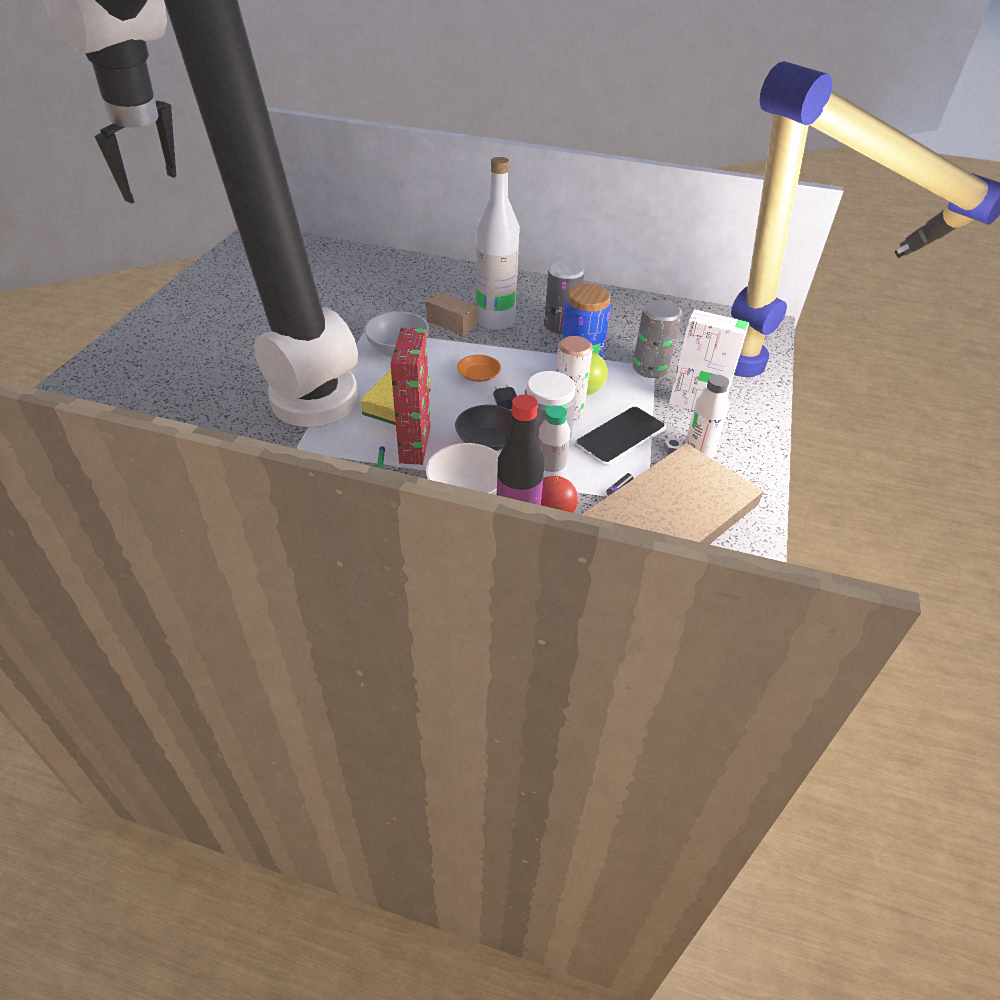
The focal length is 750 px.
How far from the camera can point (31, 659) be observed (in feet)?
3.76

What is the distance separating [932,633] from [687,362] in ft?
4.38

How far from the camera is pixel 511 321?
56.46 inches

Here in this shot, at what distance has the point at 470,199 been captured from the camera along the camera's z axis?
1.55m

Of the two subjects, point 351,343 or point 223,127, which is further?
point 351,343

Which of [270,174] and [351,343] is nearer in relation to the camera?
[270,174]

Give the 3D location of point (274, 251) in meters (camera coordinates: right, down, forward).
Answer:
(-0.316, -0.349, 1.047)

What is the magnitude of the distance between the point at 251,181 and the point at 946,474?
7.857 ft

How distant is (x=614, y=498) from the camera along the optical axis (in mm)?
1065

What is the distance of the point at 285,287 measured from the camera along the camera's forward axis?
1078 mm

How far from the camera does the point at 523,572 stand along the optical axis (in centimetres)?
65.9

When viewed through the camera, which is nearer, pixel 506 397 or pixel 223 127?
pixel 223 127

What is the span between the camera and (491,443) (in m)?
1.18

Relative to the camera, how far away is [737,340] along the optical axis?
115.1 centimetres

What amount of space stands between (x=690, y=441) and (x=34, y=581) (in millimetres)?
939

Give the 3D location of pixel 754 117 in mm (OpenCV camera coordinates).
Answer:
(1459, -2193, 4277)

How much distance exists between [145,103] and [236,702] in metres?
0.90
